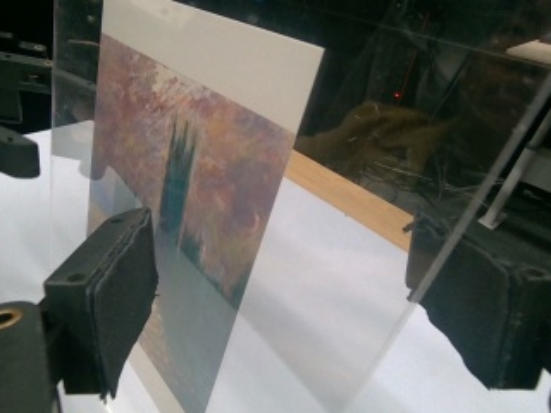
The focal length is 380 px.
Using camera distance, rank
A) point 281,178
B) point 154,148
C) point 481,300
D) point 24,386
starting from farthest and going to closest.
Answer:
point 154,148
point 281,178
point 481,300
point 24,386

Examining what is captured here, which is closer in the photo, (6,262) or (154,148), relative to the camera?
(154,148)

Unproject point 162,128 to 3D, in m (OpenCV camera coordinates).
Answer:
(-0.045, -0.031, 0.146)

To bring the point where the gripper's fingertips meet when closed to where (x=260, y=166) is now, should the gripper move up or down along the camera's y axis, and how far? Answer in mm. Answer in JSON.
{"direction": "up", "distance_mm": 19}

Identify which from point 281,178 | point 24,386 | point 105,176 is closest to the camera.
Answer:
point 24,386

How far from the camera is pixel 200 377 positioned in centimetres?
15.4

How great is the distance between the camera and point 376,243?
0.312ft

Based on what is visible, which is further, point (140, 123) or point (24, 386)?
point (140, 123)

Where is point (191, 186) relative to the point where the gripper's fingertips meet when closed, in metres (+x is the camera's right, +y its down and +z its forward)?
(-0.033, -0.014, 0.025)

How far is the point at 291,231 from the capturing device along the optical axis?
111mm

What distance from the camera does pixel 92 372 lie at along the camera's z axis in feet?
0.214

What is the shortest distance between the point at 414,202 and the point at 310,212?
0.028 metres

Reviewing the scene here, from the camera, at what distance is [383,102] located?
8.7 centimetres

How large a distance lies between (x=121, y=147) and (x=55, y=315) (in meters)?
0.125

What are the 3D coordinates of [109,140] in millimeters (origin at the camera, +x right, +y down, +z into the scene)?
(-83, -33, 182)

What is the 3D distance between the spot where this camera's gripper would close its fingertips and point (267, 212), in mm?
6

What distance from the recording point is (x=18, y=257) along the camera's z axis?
0.332 m

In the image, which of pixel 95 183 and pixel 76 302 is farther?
pixel 95 183

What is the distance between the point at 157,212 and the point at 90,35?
98 millimetres

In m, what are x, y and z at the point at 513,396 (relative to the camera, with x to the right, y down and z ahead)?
(0.182, 0.146, 0.298)

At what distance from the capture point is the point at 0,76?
0.230 m

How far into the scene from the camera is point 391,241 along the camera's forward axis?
93 millimetres

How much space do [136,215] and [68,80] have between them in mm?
161

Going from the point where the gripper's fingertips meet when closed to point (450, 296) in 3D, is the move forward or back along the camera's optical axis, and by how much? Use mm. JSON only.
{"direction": "back", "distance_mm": 29}

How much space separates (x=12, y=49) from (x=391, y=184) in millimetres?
283

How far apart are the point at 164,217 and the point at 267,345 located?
0.068m

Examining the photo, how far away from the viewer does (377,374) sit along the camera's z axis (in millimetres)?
295
